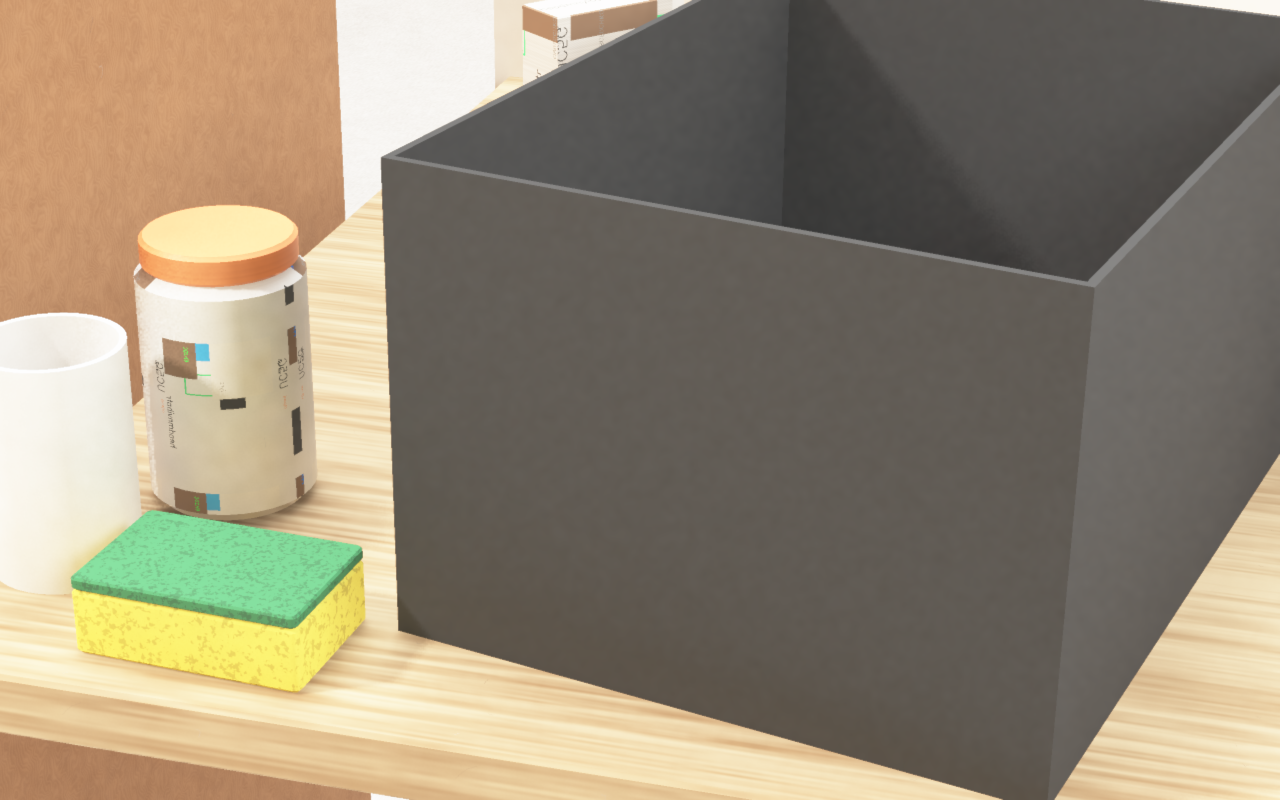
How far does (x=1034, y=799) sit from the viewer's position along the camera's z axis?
93.8cm

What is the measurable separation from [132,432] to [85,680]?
5.03 inches

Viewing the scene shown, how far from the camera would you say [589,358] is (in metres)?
0.961

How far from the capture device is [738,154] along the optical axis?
1283mm

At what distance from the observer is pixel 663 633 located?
0.994 metres

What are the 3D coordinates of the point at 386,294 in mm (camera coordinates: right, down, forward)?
(-105, -44, 997)

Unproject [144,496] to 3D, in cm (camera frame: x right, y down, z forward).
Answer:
(-24.4, 4.8, 118.2)

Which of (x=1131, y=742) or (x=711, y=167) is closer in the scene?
(x=1131, y=742)

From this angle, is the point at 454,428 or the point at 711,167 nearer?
the point at 454,428

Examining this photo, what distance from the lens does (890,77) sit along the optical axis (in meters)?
1.291

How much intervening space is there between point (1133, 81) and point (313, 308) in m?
0.492

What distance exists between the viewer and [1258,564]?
1.127m

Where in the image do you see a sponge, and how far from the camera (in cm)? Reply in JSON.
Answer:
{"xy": [220, 600], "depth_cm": 101.0}

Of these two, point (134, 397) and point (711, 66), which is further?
point (134, 397)

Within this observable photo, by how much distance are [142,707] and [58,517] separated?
0.369ft

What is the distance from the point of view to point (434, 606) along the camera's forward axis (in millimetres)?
1048

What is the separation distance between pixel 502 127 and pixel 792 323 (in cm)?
20.3

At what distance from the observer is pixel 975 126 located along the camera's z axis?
4.195ft
